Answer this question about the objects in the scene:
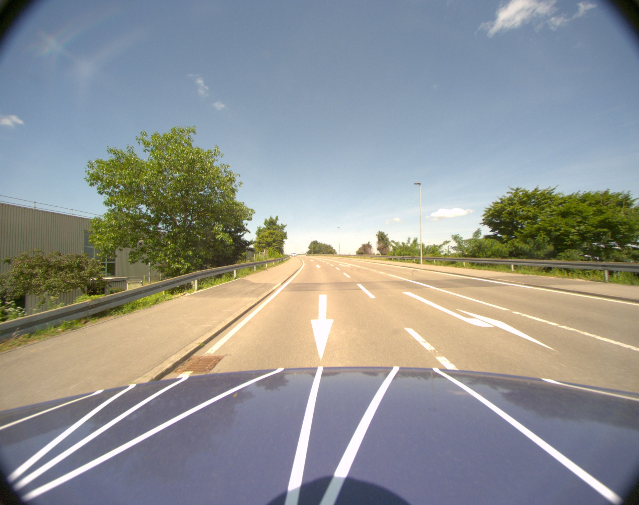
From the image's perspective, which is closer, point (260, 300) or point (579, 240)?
point (260, 300)

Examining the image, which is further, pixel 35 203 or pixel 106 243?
pixel 35 203

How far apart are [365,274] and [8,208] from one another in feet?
103

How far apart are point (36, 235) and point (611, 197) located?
44533 mm

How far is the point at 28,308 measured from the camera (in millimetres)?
17374

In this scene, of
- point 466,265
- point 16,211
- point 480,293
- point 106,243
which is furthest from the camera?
point 16,211

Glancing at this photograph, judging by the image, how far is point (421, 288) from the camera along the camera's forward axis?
967 cm

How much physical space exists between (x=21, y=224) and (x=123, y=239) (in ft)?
55.4

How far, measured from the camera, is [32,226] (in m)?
21.4

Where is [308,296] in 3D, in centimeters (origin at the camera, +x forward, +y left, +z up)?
(861, 46, -157)

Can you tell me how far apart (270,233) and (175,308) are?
140 ft

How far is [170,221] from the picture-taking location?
1414 cm

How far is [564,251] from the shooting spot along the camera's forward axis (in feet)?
40.0

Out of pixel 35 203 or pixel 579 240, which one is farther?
pixel 35 203

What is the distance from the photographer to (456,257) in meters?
18.3

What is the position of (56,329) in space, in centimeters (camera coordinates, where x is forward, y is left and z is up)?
(404, 476, -134)

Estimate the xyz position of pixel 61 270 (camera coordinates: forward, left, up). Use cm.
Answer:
(1285, 1484, -88)

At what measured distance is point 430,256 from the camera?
2248cm

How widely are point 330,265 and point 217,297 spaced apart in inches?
806

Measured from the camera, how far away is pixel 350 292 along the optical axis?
9.14 meters

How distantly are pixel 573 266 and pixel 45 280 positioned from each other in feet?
78.8

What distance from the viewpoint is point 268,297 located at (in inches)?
326

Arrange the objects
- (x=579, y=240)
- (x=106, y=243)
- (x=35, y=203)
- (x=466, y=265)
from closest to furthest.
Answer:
(x=579, y=240), (x=106, y=243), (x=466, y=265), (x=35, y=203)
